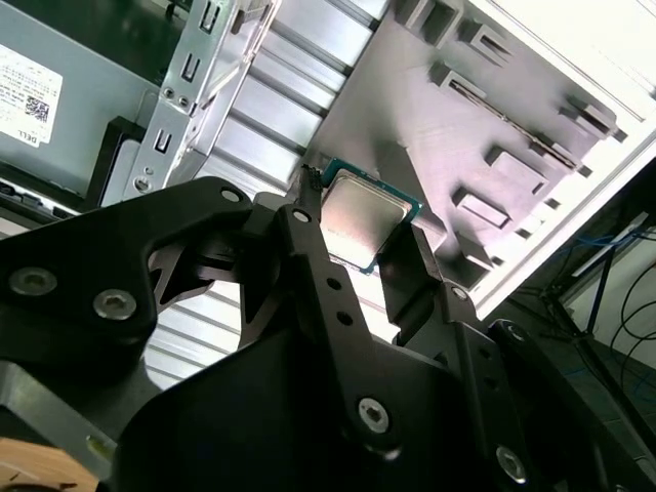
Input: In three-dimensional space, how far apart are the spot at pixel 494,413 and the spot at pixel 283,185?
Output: 331 mm
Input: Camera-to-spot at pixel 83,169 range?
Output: 212 mm
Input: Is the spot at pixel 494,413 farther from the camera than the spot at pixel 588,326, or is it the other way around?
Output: the spot at pixel 588,326
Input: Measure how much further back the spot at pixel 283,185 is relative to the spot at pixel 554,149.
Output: 53 mm
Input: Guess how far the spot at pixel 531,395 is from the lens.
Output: 103 mm
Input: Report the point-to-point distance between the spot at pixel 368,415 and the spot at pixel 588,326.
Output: 1358 mm
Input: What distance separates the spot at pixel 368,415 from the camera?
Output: 66 mm
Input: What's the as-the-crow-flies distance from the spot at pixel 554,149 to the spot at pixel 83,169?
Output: 343 mm
